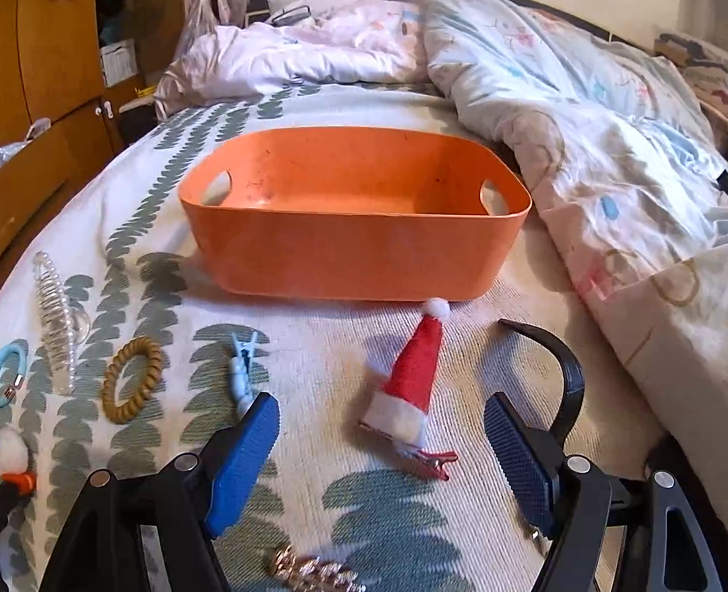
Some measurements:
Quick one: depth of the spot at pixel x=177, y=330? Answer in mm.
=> 185 millimetres
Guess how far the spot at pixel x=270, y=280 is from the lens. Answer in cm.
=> 18.0 centimetres
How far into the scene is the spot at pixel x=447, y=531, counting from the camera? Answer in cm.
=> 10.8 centimetres
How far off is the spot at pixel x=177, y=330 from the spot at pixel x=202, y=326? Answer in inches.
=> 0.7 inches
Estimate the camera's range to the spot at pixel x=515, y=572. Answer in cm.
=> 9.2 centimetres
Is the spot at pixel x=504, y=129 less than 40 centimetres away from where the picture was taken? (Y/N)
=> Y
